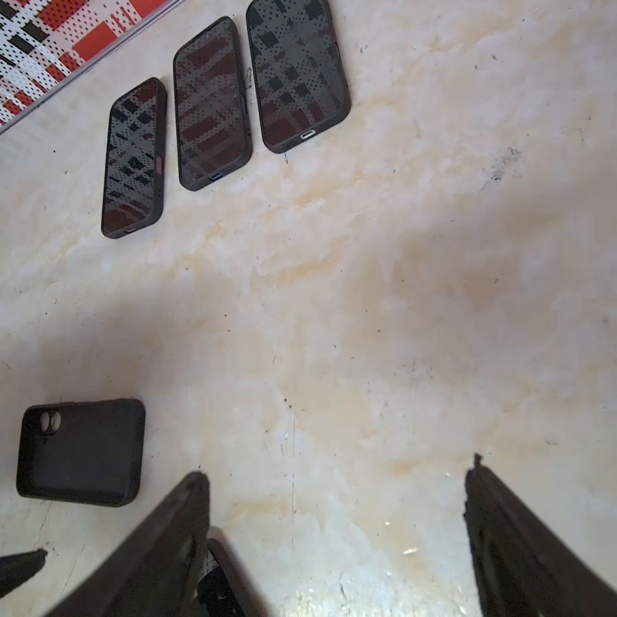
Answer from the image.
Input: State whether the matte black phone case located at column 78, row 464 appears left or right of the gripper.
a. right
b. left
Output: b.
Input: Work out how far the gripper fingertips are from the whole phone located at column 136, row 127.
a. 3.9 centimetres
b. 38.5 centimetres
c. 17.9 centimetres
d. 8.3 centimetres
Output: b.
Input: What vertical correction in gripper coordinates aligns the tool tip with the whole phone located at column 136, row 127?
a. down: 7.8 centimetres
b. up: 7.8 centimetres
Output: b.
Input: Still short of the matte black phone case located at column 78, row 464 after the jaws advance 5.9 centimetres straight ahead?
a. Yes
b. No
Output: a.
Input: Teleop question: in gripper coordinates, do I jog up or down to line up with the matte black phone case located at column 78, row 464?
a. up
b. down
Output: b.
